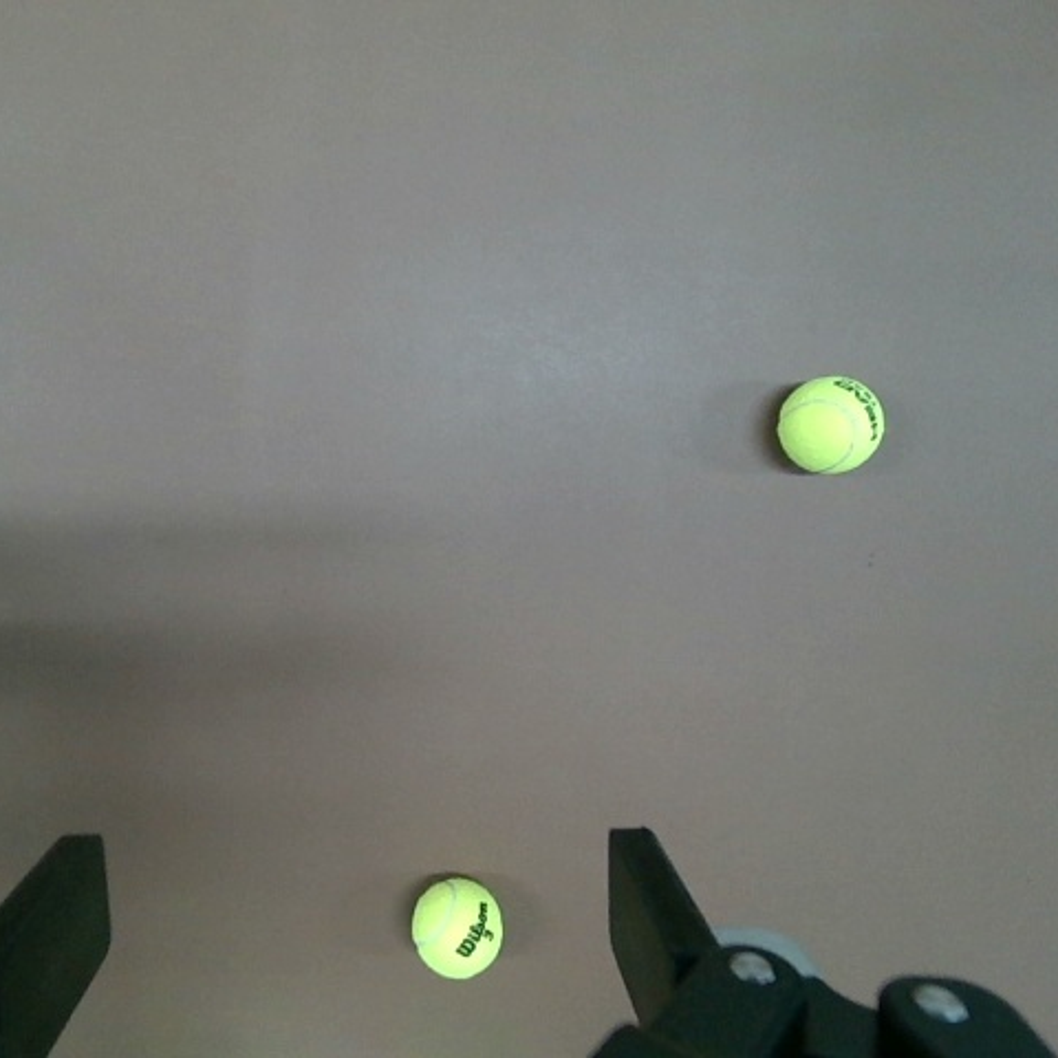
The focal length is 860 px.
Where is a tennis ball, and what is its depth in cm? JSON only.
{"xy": [834, 417], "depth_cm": 55.8}
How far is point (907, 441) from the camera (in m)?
0.613
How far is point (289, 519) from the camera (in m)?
0.623
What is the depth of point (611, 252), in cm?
59.5
